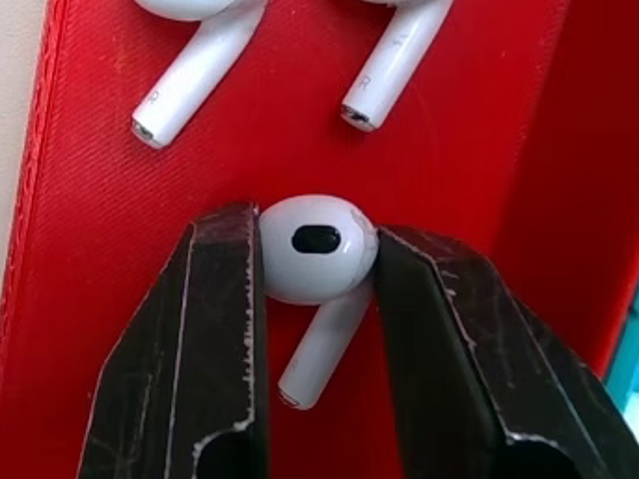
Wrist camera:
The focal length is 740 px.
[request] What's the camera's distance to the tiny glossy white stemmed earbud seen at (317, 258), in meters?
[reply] 0.091 meters
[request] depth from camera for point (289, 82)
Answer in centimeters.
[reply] 10.0 centimeters
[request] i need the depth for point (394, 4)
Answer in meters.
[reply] 0.095 meters
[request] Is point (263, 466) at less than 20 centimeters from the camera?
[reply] yep
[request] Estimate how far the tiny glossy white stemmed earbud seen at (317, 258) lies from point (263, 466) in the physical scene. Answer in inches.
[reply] 1.3 inches
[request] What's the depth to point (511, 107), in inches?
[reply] 4.3 inches
